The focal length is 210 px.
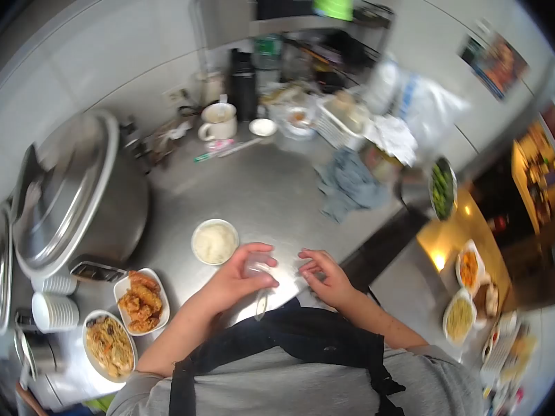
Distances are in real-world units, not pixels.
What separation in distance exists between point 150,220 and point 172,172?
0.161m

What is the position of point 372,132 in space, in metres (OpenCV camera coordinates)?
(0.250, -0.201, 0.500)

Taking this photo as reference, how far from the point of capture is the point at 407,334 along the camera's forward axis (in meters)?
0.306

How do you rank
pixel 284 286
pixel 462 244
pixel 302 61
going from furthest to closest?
pixel 302 61, pixel 462 244, pixel 284 286

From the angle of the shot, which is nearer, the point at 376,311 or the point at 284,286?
the point at 376,311

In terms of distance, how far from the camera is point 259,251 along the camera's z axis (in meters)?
0.330

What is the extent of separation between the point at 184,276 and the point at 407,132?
69.2 cm

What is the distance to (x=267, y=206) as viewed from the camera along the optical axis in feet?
1.825

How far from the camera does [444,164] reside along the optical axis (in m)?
0.511

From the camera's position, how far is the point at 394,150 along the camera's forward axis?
474 mm

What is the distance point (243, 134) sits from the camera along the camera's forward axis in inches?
24.83

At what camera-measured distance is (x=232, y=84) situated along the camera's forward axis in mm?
537

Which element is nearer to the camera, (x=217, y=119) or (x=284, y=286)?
(x=284, y=286)

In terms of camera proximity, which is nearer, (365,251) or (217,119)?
(217,119)

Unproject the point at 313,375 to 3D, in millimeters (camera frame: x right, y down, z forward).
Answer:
(40, 181, 176)

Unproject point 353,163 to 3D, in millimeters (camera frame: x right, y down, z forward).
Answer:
(215, -127, 569)

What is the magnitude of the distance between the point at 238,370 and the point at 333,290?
0.753 ft

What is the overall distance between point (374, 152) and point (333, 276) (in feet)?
1.240

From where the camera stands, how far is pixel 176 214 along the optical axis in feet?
1.714

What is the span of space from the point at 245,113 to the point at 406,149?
0.501 metres

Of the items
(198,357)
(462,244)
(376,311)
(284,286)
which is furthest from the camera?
(462,244)

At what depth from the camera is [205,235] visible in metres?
0.441

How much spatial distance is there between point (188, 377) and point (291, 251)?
37.9 centimetres
